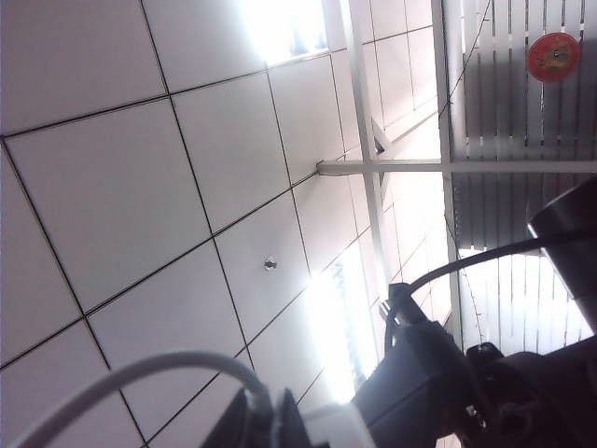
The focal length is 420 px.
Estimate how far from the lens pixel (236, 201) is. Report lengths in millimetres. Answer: 1786 mm
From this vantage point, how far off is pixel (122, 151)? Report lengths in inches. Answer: 54.1 in
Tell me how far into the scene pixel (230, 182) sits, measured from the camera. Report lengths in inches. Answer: 69.0 in
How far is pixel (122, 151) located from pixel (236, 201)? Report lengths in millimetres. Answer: 526 mm
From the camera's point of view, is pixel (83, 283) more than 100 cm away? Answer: yes
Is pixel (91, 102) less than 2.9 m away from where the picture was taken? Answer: yes
